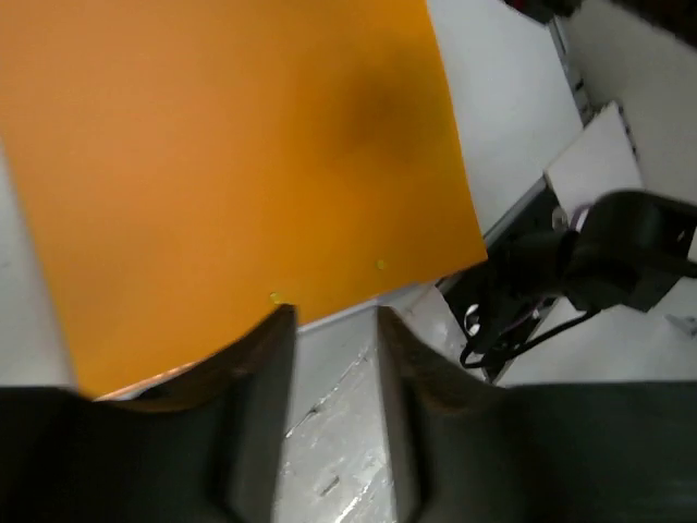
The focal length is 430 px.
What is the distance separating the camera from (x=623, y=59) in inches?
20.94

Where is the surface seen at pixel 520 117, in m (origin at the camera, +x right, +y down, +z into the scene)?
(0.178, -0.159, 0.447)

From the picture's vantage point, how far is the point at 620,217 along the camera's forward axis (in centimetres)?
33.1

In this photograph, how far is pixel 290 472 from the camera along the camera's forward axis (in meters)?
0.292

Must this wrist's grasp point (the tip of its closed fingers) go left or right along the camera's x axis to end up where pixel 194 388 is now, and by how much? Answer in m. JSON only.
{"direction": "left", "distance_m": 0.023}

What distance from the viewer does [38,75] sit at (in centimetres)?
21.1

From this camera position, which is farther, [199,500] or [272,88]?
[272,88]

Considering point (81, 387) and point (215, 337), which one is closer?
point (81, 387)

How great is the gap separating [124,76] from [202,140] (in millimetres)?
51

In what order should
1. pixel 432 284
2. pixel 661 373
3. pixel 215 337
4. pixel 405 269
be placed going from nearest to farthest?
pixel 215 337 < pixel 405 269 < pixel 432 284 < pixel 661 373

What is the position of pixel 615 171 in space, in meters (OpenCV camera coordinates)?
(0.350, -0.127, 0.559)

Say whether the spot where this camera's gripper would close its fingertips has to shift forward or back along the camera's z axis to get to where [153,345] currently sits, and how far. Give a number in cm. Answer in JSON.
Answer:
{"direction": "forward", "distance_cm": 9.0}

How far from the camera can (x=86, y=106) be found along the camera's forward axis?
0.222m

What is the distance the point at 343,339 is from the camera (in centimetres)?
31.8

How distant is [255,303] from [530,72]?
394mm

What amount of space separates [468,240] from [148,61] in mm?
279

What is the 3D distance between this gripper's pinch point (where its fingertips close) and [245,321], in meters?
0.136

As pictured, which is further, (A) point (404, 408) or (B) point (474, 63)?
(B) point (474, 63)

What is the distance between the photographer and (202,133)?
25.6cm

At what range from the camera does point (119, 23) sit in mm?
231

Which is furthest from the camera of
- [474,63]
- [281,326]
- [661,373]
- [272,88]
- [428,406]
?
[661,373]

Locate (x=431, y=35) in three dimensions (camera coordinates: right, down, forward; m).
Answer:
(0.070, -0.201, 0.366)

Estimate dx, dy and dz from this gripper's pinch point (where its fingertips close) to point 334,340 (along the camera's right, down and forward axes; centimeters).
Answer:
(-0.6, 3.7, 16.4)

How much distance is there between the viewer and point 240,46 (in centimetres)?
26.9

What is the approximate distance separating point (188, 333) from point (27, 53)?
0.537 feet

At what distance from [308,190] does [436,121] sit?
0.143 meters
